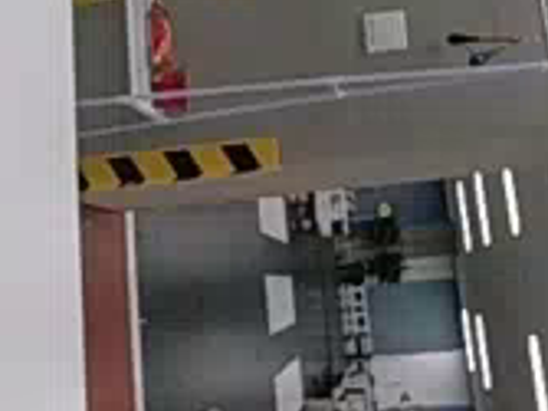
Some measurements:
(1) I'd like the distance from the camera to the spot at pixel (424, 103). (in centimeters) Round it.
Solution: Roughly 215 cm.
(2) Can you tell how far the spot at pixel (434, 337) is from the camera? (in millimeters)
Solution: Roughly 9582 mm.
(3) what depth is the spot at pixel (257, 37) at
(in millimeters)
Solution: Roughly 2258 mm.
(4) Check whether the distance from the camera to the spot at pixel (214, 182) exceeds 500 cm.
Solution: Nope.
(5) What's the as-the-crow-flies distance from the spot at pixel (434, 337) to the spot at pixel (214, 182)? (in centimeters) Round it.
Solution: Roughly 771 cm.
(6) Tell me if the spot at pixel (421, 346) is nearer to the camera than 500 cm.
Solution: Nope.
